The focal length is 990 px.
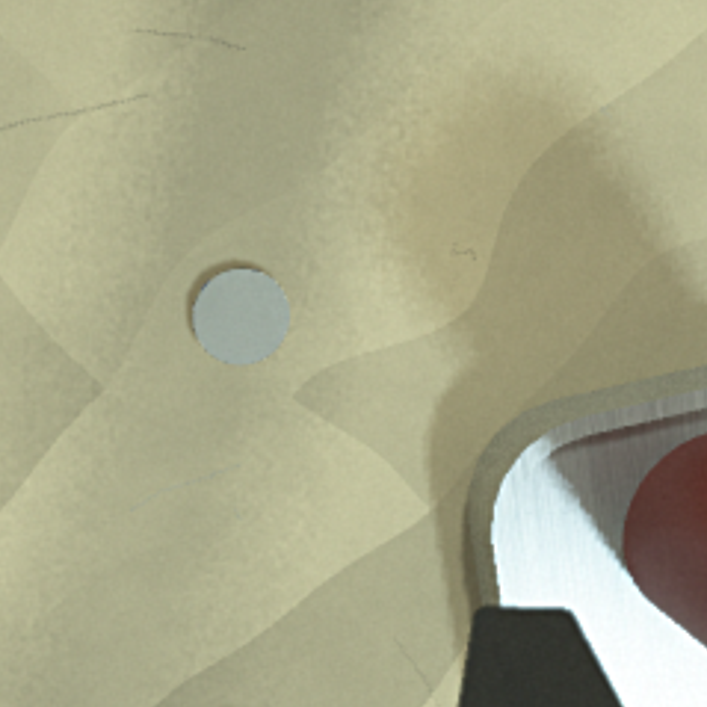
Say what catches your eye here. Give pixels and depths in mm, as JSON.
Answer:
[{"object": "tray", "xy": [584, 563], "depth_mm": 274}, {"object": "coin", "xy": [241, 315], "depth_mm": 235}]

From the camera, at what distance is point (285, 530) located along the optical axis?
253 mm

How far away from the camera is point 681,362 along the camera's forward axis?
27.2 cm

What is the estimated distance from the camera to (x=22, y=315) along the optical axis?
223mm

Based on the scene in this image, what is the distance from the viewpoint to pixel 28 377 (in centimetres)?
22.6
